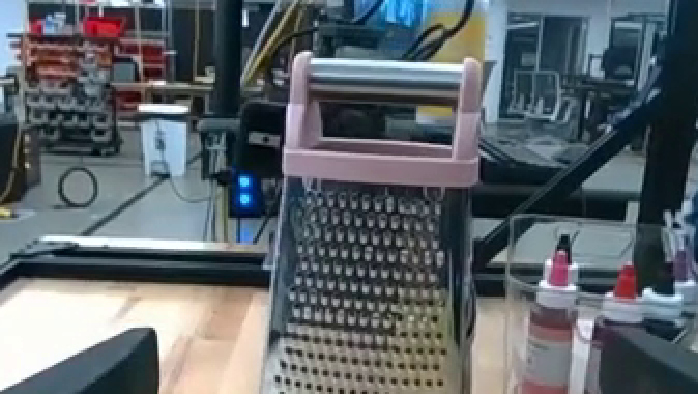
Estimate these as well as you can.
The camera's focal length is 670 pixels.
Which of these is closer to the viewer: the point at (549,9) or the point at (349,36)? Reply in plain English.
For the point at (549,9) versus the point at (349,36), closer to the camera is the point at (349,36).
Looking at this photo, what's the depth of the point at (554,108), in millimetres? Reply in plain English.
The point at (554,108) sits 4458 mm from the camera.
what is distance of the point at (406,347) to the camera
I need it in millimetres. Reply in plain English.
The distance between the lens and the point at (406,347) is 388 mm.
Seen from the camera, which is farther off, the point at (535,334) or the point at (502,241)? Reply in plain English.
As for the point at (535,334) and the point at (502,241), the farther away is the point at (502,241).
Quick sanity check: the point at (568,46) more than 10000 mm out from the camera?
no
